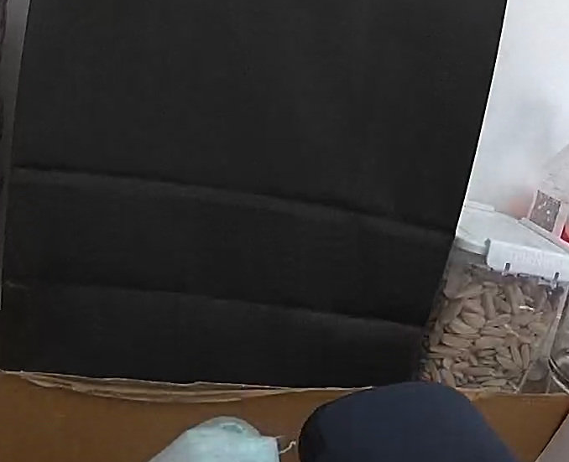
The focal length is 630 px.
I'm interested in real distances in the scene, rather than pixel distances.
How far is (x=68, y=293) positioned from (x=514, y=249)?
269 mm

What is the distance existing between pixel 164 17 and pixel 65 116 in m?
0.072

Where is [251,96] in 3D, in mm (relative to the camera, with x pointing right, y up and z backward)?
(-16, 72, -328)

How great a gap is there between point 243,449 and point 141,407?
0.414ft

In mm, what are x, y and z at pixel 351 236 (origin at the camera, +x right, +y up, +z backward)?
(38, -3, -358)

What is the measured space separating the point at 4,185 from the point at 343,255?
0.205 metres

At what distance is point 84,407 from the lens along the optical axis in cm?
23.7

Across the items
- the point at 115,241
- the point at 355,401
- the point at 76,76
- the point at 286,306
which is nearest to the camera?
the point at 355,401

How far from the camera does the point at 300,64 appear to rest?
1.076 ft

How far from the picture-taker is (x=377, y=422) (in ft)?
0.586

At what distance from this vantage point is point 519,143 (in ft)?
1.611

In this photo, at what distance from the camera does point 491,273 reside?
15.31 inches

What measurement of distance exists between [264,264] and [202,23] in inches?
5.43

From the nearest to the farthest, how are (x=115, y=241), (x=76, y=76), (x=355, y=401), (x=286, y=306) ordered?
1. (x=355, y=401)
2. (x=76, y=76)
3. (x=115, y=241)
4. (x=286, y=306)

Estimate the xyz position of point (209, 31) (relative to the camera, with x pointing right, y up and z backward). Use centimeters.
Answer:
(-3.6, 10.5, -31.6)

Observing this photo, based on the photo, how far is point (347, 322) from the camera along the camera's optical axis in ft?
1.226

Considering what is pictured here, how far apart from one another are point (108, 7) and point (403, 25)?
0.505 feet

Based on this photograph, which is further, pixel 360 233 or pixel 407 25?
pixel 360 233

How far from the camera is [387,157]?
34.7 centimetres

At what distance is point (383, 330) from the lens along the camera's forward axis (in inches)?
14.90

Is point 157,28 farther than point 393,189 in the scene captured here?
No

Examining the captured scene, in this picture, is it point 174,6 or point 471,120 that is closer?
point 174,6

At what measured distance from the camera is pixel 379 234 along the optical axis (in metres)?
0.359
